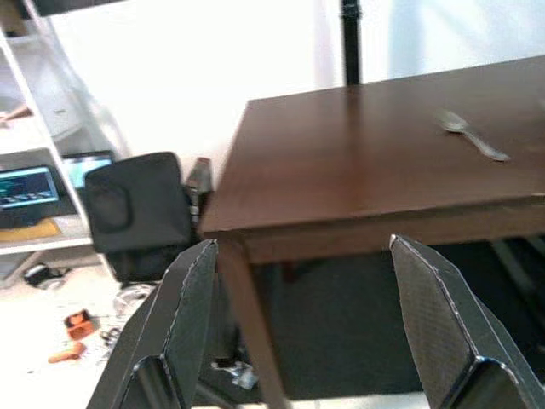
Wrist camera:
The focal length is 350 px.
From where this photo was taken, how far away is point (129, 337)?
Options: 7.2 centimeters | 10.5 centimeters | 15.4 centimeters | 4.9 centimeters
7.2 centimeters
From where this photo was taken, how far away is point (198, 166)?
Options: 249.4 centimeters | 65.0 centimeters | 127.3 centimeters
127.3 centimeters
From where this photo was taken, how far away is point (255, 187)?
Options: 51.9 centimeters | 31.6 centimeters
51.9 centimeters
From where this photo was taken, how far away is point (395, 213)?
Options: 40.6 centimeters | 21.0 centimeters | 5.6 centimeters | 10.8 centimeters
40.6 centimeters
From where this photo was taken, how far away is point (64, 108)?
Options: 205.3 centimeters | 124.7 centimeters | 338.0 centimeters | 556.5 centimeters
124.7 centimeters
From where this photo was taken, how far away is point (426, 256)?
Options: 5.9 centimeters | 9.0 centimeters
9.0 centimeters
